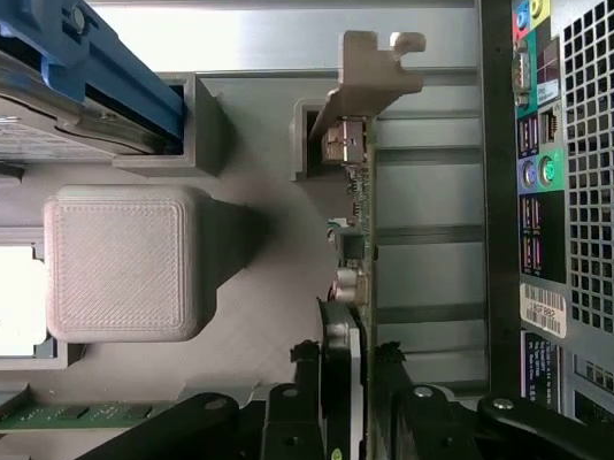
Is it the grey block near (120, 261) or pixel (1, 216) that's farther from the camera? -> pixel (1, 216)
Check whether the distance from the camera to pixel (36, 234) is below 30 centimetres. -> Yep
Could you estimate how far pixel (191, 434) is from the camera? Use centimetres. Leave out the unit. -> 9
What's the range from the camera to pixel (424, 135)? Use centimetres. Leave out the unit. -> 22
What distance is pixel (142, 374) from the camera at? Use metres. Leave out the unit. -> 0.22
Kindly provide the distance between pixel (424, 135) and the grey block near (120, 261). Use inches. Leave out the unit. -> 7
